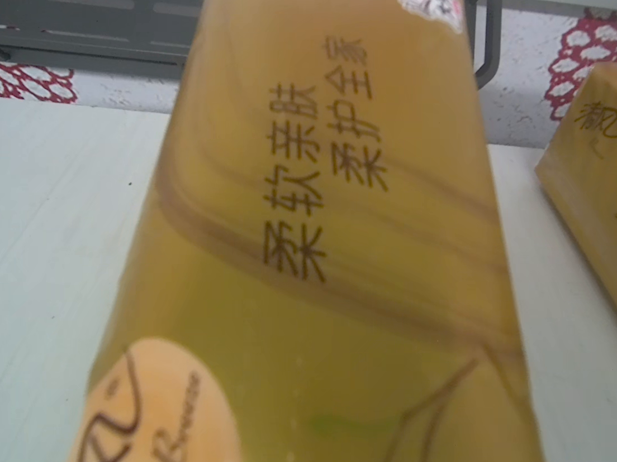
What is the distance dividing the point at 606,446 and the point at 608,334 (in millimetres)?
48

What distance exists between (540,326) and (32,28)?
1.355 ft

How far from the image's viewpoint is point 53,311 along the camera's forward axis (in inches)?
5.90

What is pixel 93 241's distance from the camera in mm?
173

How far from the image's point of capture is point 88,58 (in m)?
0.306

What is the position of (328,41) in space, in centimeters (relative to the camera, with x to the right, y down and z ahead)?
(0.5, -4.6, 9.5)

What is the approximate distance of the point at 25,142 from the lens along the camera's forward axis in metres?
0.214

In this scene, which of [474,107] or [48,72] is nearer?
[474,107]

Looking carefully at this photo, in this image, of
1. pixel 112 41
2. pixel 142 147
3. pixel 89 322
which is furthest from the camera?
pixel 112 41

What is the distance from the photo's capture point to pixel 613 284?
167 mm

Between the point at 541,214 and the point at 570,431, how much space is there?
0.111 metres

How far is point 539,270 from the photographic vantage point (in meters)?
0.183

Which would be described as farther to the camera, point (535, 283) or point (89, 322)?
point (535, 283)

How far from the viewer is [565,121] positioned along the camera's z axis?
0.198m

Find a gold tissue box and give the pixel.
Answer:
[318, 236]

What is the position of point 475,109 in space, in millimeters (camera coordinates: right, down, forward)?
(41, -28, 91)

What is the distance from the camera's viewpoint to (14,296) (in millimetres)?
153

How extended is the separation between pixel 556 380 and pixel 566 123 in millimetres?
126
